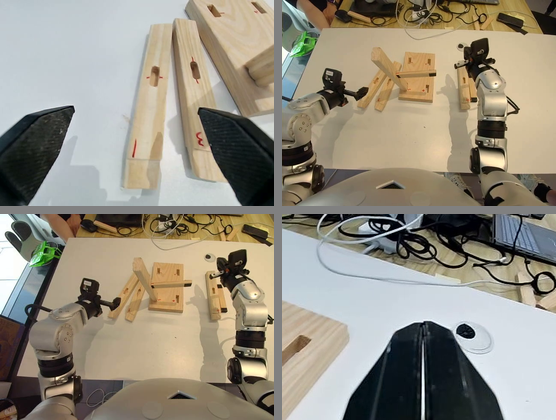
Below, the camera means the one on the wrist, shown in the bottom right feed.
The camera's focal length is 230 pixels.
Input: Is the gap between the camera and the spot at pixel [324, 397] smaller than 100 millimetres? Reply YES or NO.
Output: NO
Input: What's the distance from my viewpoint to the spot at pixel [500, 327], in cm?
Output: Estimated at 33.1 centimetres.
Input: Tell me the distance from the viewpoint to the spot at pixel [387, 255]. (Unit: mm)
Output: Its depth is about 455 millimetres.
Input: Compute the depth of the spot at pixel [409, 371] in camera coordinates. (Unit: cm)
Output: Roughly 6.8 centimetres from the viewpoint.
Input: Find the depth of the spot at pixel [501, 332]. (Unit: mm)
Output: 324 millimetres from the camera.
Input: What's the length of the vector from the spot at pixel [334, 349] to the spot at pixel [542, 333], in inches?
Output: Somewhere around 11.3 inches.
